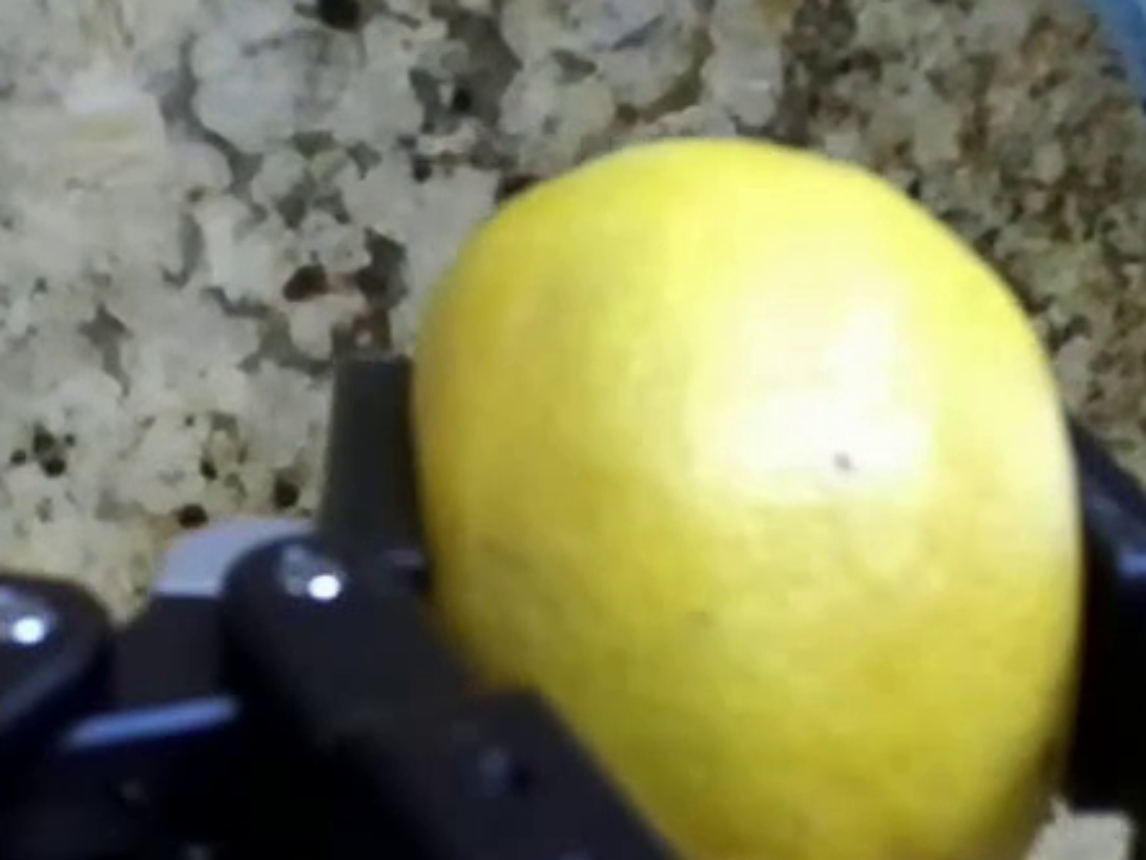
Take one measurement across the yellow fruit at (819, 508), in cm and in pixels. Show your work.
Real size ~ 4.7 cm
Edge pixels: (424, 508), (1075, 508)
Size in pixels = 1075 - 424 = 651 px
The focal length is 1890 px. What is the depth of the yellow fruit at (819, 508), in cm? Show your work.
Depth = focal length * real size / size in pixels = 1890 * 4.7 / 651 = 13.6 cm
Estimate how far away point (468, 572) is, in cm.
13.7
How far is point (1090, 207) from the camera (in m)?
0.273
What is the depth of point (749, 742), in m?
0.127
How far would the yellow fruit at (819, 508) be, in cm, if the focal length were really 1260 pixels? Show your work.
Depth = focal length * real size / size in pixels = 1260 * 4.7 / 651 = 9.1 cm
